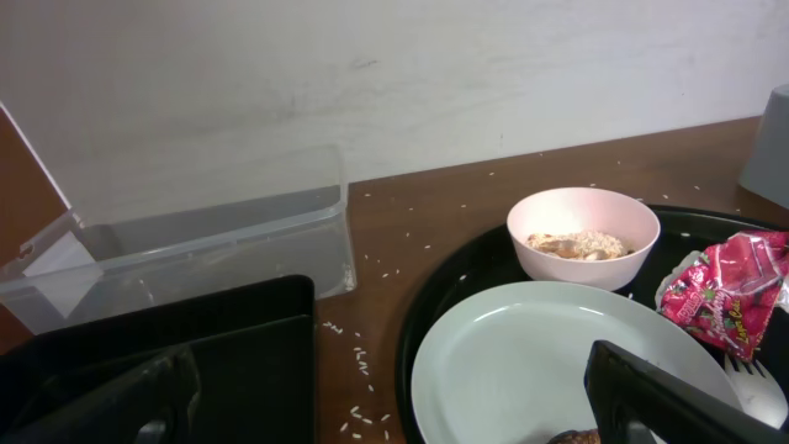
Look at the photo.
Query: How much left-right adjustment before the fingers are lined up with the red-and-white wrapper?
Result: Lining my fingers up with the red-and-white wrapper takes a sideways move of 9.4 inches right.
Query: How far must the jaws travel forward to reach the level of the red-and-white wrapper?
Result: Along where the gripper points, the separation between its tips and the red-and-white wrapper is 6.5 inches.
